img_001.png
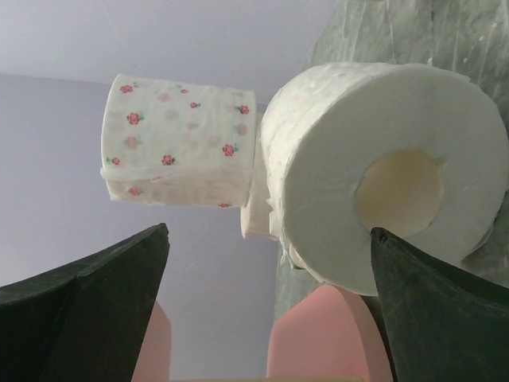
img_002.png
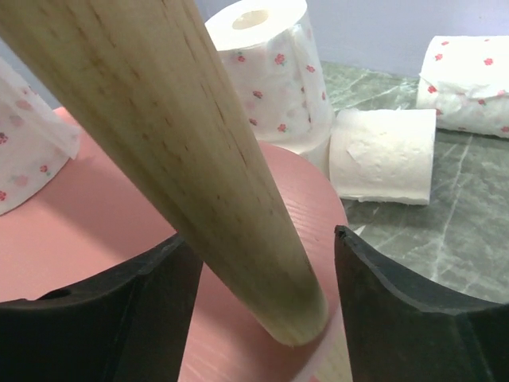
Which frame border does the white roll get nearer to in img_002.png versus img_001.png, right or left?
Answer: Right.
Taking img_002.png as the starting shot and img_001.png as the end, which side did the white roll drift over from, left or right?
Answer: Right.
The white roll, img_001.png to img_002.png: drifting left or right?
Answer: Right.
